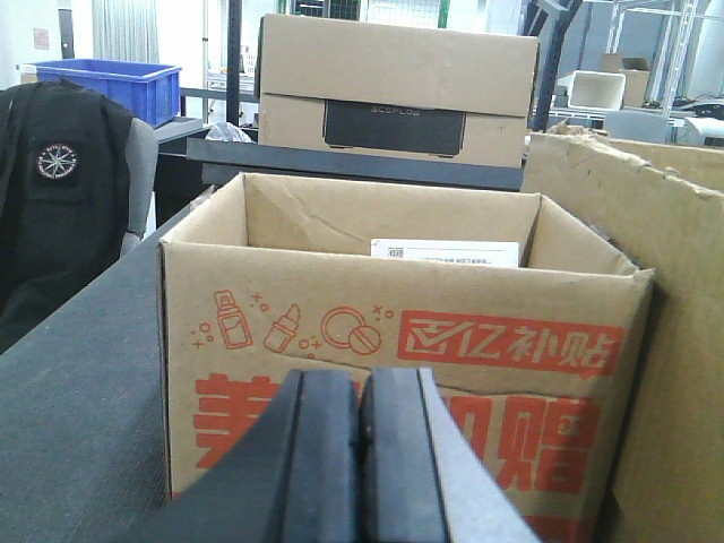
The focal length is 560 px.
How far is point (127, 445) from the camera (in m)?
0.351
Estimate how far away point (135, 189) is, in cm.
117.6
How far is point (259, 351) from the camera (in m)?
0.243
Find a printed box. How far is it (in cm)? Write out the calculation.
Pixel: (396, 341)
Opposite edges: (163, 321), (631, 379)
Apparent size = √((631 − 163)² + (379 − 321)²) = 472 px
Real size ≈ 19.9 cm
Distance = focal length × real size ÷ apparent size = 560 × 19.9 ÷ 472 = 23.6 cm
